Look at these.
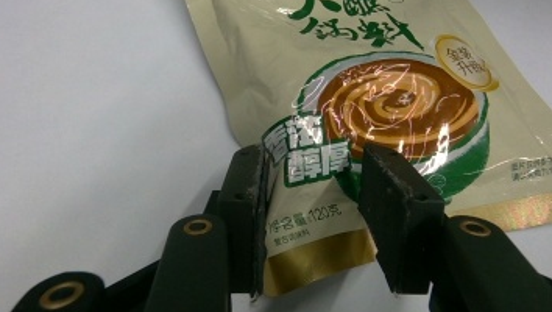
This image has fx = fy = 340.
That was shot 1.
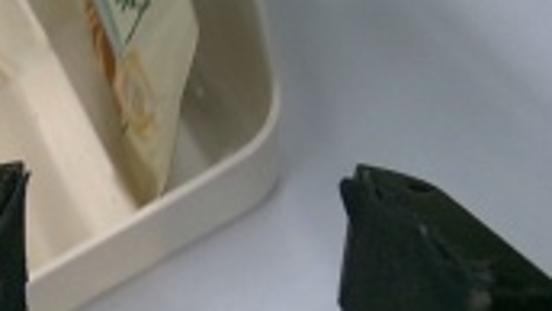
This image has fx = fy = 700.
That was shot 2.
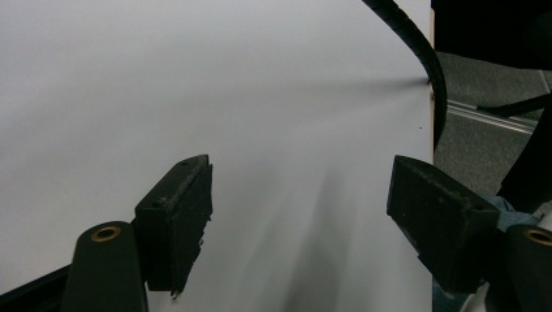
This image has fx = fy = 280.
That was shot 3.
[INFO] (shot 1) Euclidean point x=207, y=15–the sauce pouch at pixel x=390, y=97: 0.085 m
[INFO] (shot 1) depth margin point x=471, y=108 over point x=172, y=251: 0.057 m
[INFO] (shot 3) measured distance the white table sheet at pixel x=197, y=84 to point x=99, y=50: 0.101 m
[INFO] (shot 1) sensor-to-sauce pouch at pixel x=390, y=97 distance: 0.116 m
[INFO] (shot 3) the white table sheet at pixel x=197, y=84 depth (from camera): 0.222 m
